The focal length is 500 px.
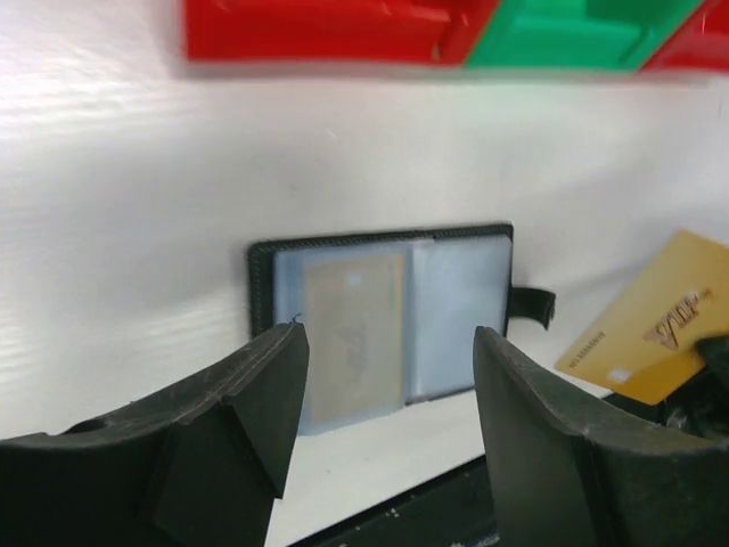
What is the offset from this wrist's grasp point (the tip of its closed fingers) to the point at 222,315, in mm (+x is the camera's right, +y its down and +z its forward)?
(-71, 1, 82)

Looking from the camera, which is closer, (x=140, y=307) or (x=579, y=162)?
(x=140, y=307)

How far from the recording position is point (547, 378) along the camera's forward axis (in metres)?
0.10

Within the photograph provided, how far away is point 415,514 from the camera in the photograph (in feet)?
1.02

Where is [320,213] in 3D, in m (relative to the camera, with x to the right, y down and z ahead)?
(-0.021, -0.029, 0.240)

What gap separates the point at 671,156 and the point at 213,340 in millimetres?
334

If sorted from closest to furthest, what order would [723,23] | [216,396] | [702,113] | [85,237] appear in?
1. [216,396]
2. [85,237]
3. [723,23]
4. [702,113]

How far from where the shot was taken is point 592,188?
1.032ft

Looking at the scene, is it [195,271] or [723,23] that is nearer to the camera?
[195,271]

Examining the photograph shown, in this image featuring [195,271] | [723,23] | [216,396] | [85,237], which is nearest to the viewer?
[216,396]

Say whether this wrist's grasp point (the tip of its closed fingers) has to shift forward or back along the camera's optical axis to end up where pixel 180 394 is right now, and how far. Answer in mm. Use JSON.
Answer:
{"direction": "back", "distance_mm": 58}

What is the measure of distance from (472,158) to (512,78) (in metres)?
0.05

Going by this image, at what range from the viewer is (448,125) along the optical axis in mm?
259

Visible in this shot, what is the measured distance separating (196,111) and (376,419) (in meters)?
0.18

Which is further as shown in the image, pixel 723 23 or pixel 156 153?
pixel 723 23

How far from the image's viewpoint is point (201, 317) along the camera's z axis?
227 mm

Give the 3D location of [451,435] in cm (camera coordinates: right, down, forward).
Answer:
(5.6, 10.3, 31.0)

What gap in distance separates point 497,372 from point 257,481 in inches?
2.20

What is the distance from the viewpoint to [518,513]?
86mm

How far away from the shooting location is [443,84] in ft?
0.83

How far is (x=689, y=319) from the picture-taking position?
18.1 cm

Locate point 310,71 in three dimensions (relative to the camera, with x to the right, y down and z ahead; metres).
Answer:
(-0.024, -0.090, 0.223)

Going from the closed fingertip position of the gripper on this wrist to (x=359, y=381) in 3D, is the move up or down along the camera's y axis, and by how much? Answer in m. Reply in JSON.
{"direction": "down", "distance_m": 0.038}

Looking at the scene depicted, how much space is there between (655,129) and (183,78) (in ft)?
0.99

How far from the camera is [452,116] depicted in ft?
0.85

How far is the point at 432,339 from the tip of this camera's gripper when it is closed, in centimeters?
13.2

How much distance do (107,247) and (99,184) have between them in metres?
0.03
